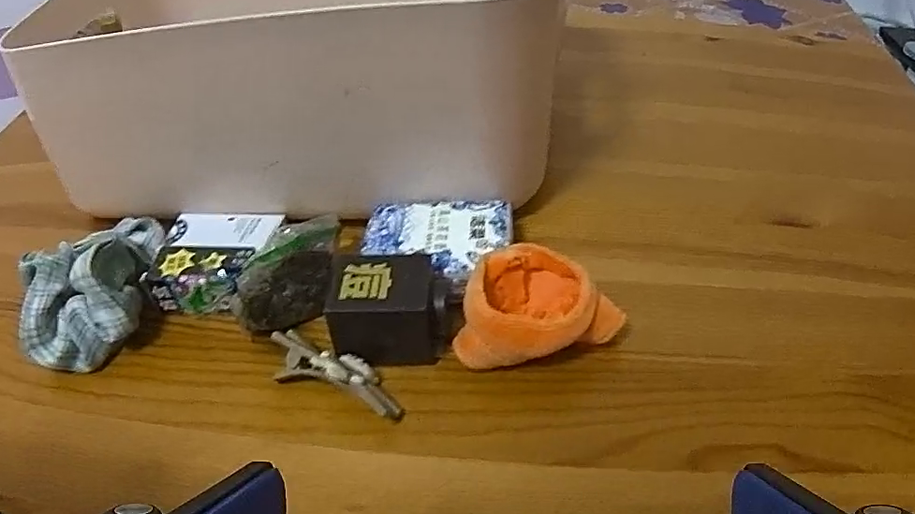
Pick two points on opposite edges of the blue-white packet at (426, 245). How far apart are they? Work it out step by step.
Actual size: about 6.1 cm
Edges: (360, 246), (509, 244)
Size in pixels = sqrt((509 - 360)^2 + (246 - 244)^2) = 149 px
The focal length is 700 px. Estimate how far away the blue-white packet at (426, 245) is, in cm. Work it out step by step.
Depth = focal length * actual size / size in pixels = 700 * 6.1 / 149 = 28.7 cm
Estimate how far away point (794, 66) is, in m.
0.453
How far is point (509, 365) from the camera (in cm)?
25.4
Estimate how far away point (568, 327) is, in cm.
24.4
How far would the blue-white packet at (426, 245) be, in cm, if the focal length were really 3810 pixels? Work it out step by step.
Depth = focal length * actual size / size in pixels = 3810 * 6.1 / 149 = 156.0 cm
